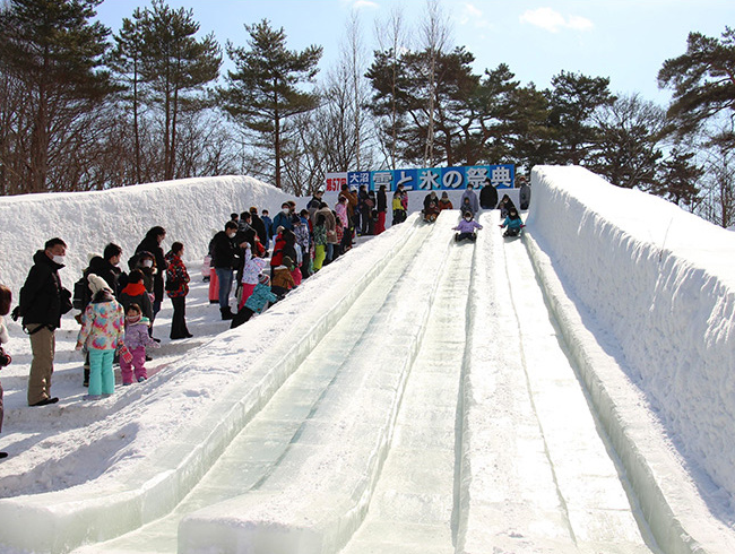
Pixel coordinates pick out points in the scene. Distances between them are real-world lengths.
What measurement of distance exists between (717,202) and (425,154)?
48.8ft

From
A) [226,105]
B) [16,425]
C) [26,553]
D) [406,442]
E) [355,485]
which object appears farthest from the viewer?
[226,105]

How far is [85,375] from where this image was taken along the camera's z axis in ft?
27.1

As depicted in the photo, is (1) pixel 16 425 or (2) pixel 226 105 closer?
(1) pixel 16 425

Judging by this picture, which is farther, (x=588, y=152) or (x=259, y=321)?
(x=588, y=152)

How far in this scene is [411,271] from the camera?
1213 cm

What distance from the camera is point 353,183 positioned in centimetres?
2560

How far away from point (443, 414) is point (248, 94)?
31.0m

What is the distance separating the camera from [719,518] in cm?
382

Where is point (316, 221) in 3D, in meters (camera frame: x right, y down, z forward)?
(-0.99, -1.08, 13.67)

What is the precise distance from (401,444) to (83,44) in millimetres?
26530

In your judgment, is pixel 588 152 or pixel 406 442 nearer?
pixel 406 442

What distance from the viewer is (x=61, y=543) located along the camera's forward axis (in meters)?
3.67

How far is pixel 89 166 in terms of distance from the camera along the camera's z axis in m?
34.7

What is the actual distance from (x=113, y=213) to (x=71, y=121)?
18.4m

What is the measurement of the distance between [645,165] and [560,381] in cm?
3202

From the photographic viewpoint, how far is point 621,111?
3772cm

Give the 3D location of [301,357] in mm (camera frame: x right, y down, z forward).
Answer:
(-700, 860, 7469)

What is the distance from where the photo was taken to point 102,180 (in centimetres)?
3476

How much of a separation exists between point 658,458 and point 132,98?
33.7m

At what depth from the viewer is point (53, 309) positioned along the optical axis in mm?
7421

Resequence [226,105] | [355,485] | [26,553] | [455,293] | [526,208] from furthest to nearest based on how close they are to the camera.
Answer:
[226,105] → [526,208] → [455,293] → [355,485] → [26,553]

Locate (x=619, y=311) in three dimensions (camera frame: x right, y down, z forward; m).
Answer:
(2.60, 0.36, 7.16)
